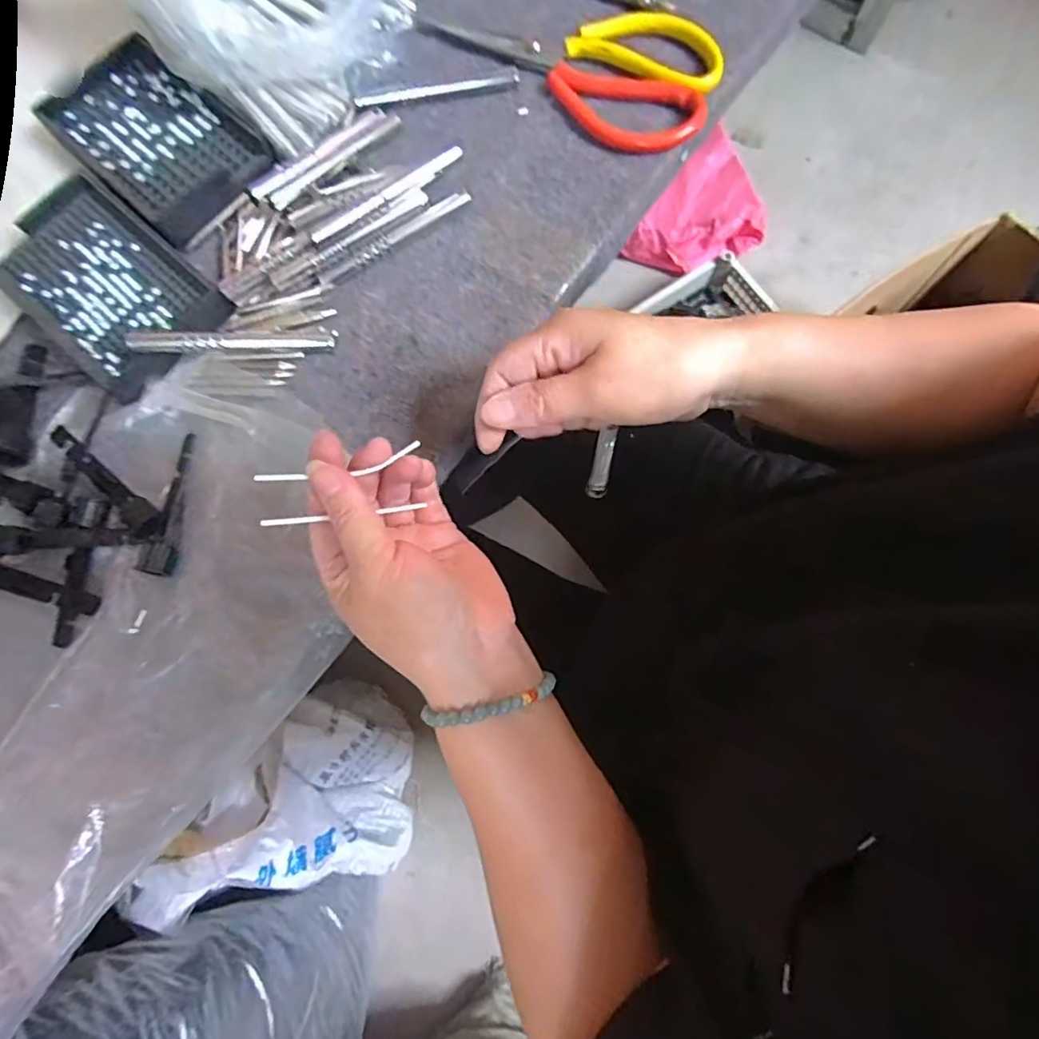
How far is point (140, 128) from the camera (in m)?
0.350
